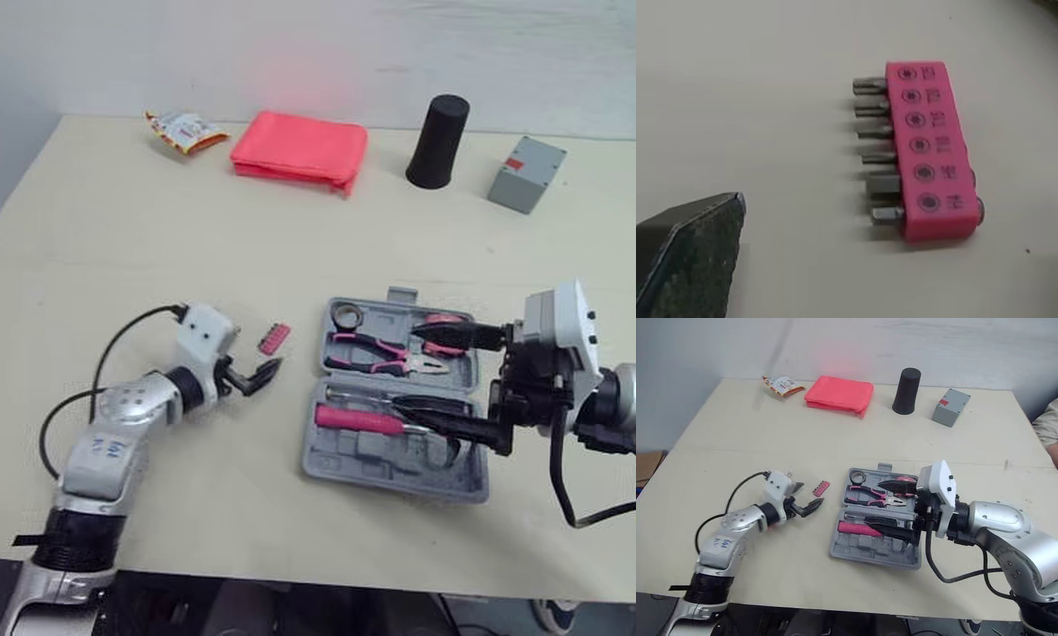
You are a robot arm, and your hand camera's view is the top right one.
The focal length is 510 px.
Query: Width of the pink plastic bit holder near (934, 144) please. Give it in mm.
Result: The real-world width of the pink plastic bit holder near (934, 144) is close to 23 mm.
